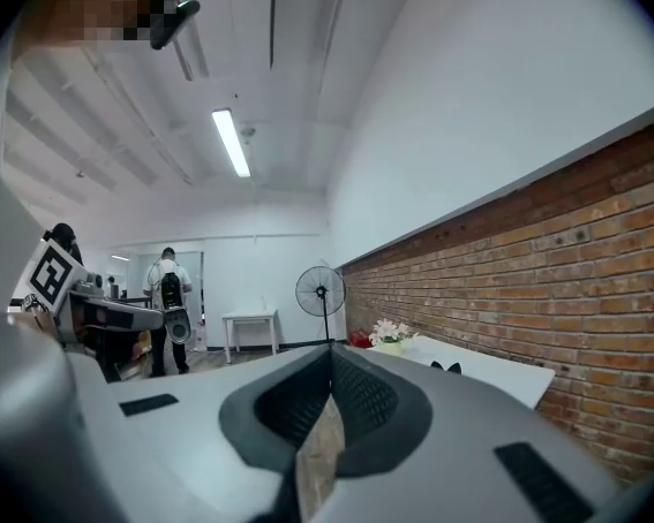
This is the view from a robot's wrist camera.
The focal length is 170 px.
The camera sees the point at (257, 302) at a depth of 3.0 metres.
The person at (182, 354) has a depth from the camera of 2.0 metres.
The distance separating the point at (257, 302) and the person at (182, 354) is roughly 1.5 metres.
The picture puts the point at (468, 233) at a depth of 0.7 metres.
